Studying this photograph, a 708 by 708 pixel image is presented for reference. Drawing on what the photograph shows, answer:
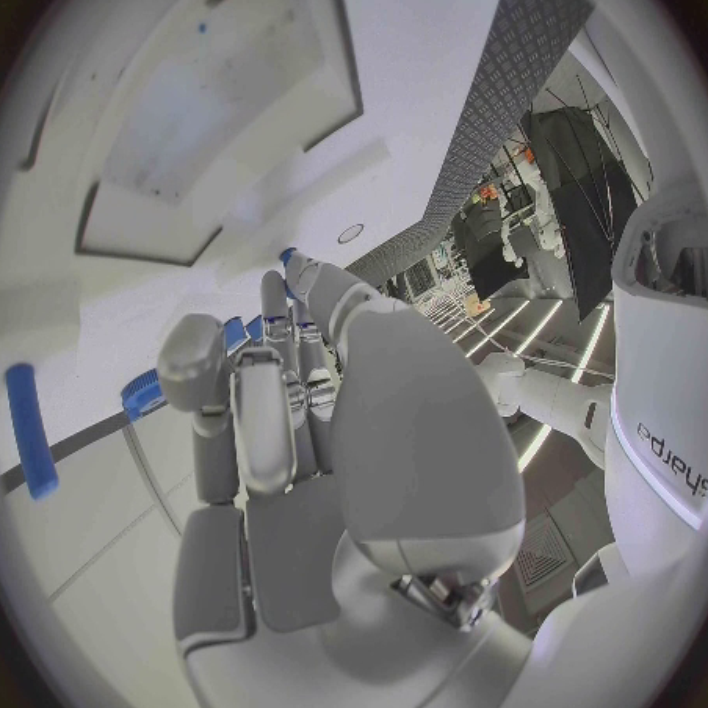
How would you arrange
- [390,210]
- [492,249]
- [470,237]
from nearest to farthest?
[390,210]
[470,237]
[492,249]

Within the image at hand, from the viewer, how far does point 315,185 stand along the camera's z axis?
0.273 feet

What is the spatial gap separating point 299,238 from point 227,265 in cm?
4.5

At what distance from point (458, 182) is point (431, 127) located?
121 mm

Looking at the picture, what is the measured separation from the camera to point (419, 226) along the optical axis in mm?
259

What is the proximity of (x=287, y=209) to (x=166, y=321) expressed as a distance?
9.9cm

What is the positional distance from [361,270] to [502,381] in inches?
14.69

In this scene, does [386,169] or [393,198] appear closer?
[386,169]

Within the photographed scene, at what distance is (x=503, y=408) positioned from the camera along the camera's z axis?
422 millimetres

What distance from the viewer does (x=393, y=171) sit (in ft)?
0.357

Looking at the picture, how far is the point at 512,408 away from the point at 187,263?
22.66 inches

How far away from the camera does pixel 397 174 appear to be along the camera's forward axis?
0.374ft

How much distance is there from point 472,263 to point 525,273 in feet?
2.389

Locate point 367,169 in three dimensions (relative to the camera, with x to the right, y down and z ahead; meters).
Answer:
(0.007, -0.077, 0.094)

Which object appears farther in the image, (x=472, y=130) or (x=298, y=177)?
(x=472, y=130)

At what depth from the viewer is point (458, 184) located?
178 millimetres

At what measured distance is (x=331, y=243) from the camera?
0.512 ft

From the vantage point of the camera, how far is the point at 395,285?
69.1 centimetres

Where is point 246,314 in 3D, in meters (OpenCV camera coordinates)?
(-0.099, -0.029, 0.179)

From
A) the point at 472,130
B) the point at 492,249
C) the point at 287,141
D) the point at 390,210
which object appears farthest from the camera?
the point at 492,249

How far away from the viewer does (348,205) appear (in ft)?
0.385

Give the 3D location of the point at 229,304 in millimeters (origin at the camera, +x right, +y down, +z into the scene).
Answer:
(-95, -30, 142)

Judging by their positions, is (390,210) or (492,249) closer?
(390,210)
